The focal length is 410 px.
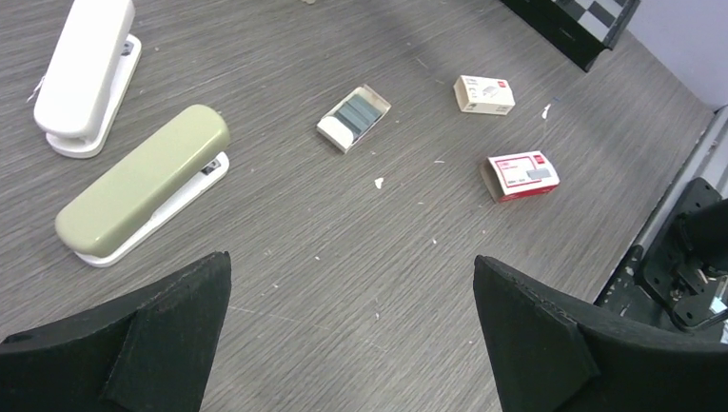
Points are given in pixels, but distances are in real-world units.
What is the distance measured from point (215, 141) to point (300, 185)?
0.263 feet

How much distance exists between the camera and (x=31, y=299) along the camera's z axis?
0.214 m

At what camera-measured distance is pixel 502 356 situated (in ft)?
0.392

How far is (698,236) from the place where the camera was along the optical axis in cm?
39.4

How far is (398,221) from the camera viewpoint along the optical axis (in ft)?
1.037

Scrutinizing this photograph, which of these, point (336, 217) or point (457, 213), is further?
point (457, 213)

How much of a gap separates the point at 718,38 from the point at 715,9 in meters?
0.038

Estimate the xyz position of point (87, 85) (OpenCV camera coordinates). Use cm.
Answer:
(-15.9, -6.9, 23.3)

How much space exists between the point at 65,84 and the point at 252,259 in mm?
146

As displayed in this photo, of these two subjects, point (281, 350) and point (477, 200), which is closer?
point (281, 350)

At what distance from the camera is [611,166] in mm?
441

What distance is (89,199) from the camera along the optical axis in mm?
207

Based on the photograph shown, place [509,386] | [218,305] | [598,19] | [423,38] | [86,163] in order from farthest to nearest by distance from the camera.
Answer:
1. [598,19]
2. [423,38]
3. [86,163]
4. [218,305]
5. [509,386]

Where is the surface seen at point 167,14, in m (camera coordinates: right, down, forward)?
(-0.157, -0.153, 0.327)

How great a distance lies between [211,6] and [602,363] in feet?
1.243

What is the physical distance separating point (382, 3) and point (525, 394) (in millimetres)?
415

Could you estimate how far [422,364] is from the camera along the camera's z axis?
27.2 cm

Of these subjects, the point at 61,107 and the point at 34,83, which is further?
the point at 34,83

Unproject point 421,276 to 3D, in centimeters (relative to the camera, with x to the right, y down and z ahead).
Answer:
(4.2, 5.2, 30.2)

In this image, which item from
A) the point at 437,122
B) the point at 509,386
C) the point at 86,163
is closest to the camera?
the point at 509,386

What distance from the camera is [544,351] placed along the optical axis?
0.306 ft

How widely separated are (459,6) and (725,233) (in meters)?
0.350

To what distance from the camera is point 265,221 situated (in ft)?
0.915
